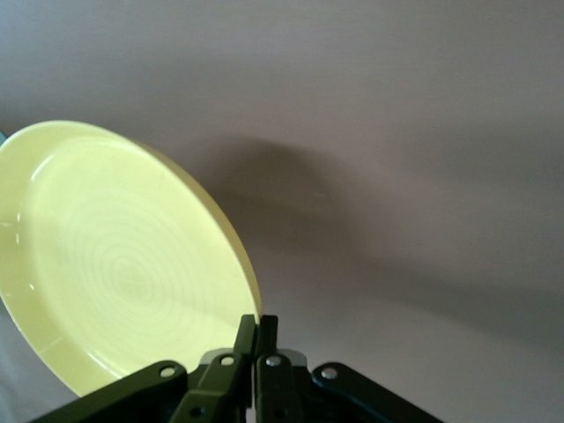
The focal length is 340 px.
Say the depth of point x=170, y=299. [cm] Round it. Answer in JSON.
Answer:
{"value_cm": 19}
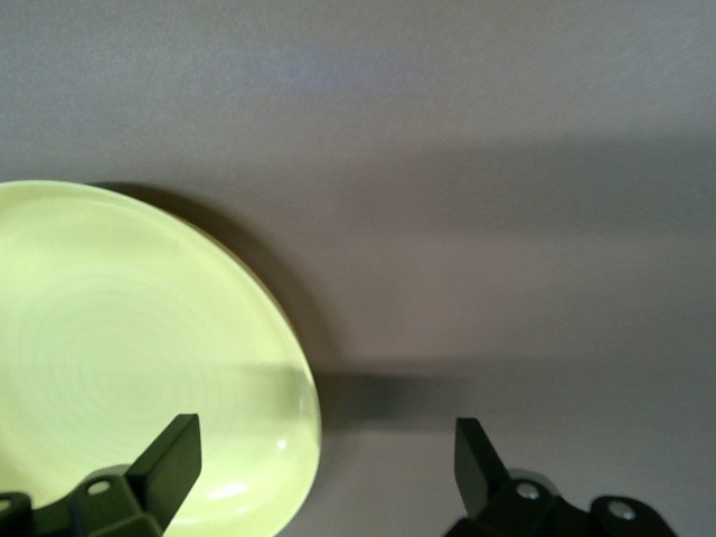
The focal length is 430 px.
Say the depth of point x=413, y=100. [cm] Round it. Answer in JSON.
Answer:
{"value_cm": 14}
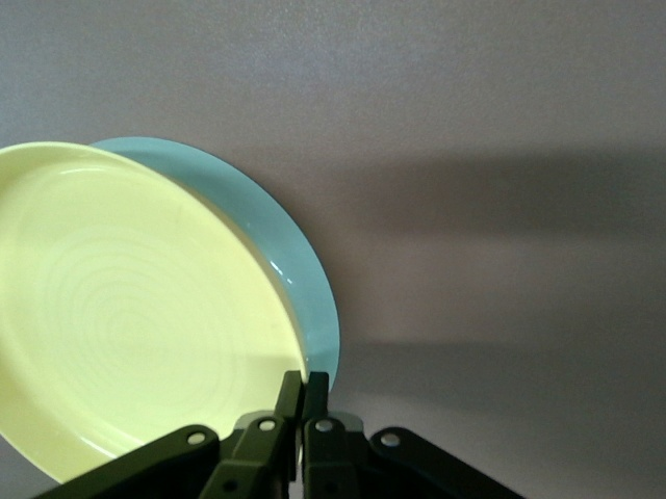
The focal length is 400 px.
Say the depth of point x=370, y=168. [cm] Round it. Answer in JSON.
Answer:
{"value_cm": 15}
